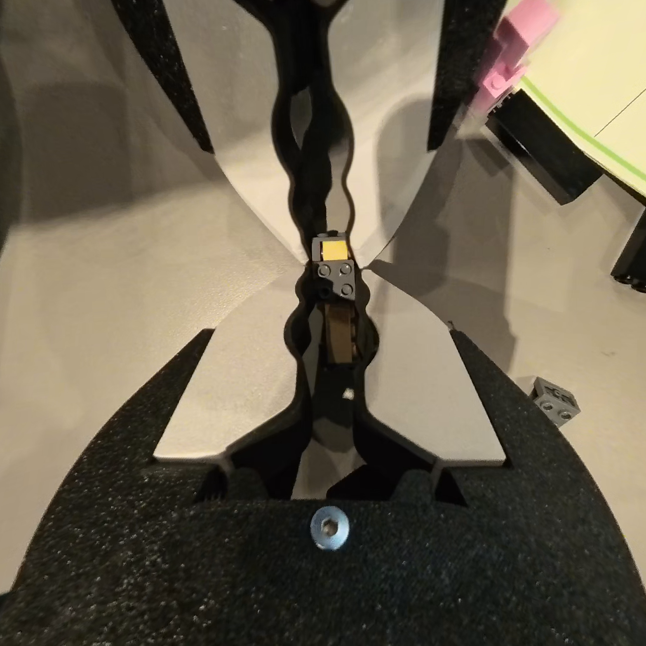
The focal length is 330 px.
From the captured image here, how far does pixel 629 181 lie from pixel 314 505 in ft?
0.546

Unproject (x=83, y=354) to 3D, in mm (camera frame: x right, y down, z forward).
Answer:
(-110, 13, 159)

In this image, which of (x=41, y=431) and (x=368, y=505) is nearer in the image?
(x=368, y=505)

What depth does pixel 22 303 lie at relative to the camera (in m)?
0.159

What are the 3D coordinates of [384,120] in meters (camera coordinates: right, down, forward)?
(0.017, -0.055, 0.085)

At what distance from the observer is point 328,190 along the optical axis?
0.469 feet

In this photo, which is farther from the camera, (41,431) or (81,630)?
(41,431)

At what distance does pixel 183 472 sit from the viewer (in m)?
0.064

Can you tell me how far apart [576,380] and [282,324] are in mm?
132

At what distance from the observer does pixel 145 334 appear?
0.156 meters

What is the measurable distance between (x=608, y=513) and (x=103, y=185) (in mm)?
199

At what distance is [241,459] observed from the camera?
66mm

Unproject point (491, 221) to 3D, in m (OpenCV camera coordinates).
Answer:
(0.074, -0.045, 0.138)

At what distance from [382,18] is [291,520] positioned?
0.102 m

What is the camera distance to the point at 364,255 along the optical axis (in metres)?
0.126

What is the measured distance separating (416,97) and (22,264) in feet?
0.599

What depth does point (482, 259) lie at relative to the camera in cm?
14.0

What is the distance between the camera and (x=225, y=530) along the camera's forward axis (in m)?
0.052

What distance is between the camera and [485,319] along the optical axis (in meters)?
0.143

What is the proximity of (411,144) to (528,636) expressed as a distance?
10.0 centimetres
